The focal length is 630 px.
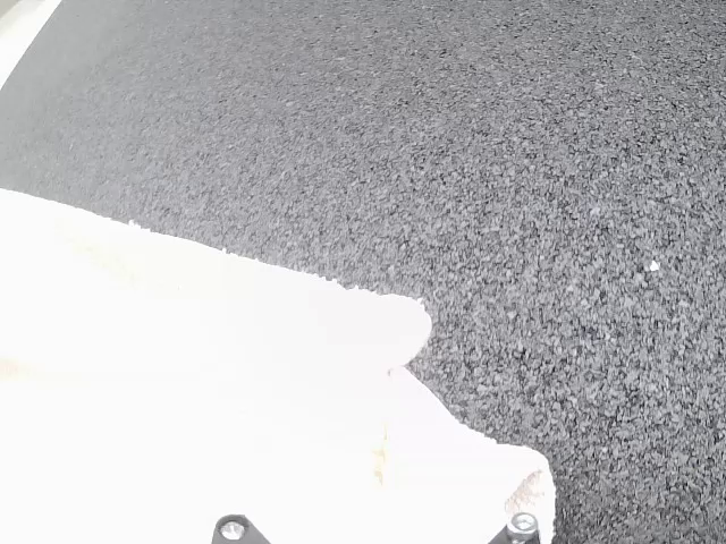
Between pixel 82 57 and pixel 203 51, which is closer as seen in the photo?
pixel 203 51

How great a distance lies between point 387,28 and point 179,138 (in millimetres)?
123

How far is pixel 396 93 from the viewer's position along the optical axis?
0.242 meters

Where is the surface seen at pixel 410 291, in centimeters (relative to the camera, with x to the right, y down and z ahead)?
(1.2, 0.3, 19.7)

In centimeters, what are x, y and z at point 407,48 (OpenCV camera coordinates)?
(1.6, -10.1, 25.2)

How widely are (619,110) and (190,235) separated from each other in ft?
0.603

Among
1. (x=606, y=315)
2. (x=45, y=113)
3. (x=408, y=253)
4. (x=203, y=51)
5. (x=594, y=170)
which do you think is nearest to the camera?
(x=606, y=315)

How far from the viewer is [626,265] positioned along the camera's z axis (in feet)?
0.543

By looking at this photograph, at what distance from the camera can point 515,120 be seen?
207 mm

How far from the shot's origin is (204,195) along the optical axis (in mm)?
273

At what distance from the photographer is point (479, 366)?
17.5 centimetres

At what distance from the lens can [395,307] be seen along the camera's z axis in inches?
7.67

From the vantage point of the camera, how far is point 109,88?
0.397 meters

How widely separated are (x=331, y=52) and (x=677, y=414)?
0.220m

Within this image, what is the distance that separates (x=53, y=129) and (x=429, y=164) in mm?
353

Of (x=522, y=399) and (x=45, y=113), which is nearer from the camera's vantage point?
(x=522, y=399)

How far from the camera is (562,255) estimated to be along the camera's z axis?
0.582 ft

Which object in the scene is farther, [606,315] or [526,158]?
[526,158]

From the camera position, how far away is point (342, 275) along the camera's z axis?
0.698 feet

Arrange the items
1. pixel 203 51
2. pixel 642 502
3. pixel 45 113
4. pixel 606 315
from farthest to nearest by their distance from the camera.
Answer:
pixel 45 113, pixel 203 51, pixel 606 315, pixel 642 502

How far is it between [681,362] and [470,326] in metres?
0.065

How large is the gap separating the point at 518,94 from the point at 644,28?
0.197 feet

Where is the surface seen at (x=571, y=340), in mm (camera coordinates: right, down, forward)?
(55, 16, 165)
